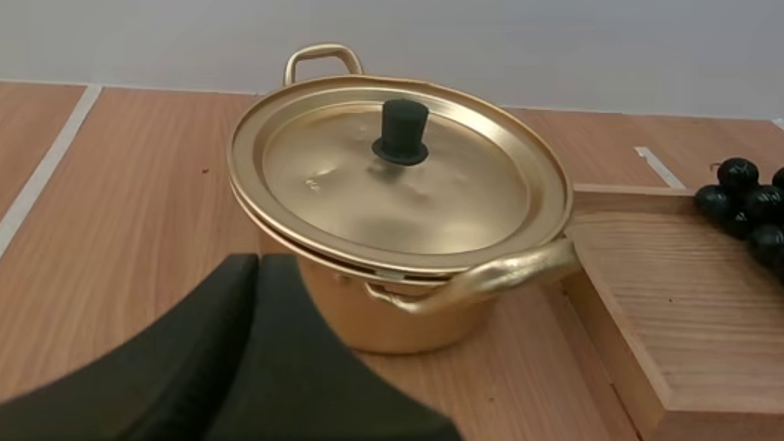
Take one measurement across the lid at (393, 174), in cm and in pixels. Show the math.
True size ≈ 16.5 cm
Edges: (229, 154), (572, 197)
Apparent size = √((572 - 229)² + (197 - 154)²) = 346 px
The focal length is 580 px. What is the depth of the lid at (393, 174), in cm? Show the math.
Depth = focal length × true size / apparent size = 580 × 16.5 / 346 = 27.7 cm
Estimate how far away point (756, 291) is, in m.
0.319
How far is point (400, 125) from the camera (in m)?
0.273
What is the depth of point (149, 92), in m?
0.481
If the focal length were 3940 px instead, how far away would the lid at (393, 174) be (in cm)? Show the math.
Depth = focal length × true size / apparent size = 3940 × 16.5 / 346 = 187.9 cm
